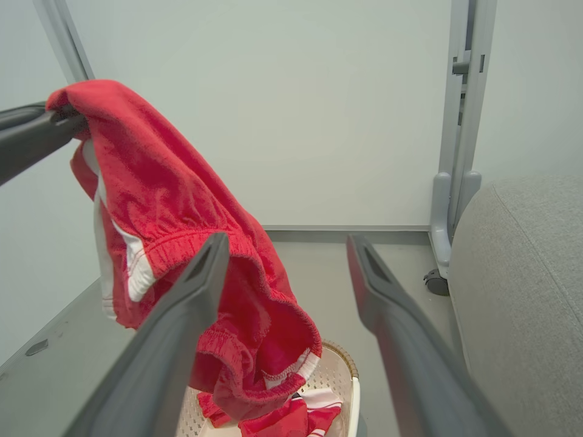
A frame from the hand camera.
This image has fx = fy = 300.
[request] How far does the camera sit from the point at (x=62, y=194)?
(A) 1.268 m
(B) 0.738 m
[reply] B
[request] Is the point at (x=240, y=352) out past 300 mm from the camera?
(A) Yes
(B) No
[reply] B
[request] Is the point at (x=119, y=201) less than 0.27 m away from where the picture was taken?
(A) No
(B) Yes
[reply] B
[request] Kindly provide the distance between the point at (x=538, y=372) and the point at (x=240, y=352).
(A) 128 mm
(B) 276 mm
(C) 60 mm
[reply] B
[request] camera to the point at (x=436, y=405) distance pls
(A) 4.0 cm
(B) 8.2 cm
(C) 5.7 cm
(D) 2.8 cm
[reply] C
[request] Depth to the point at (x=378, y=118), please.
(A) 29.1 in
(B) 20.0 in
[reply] A
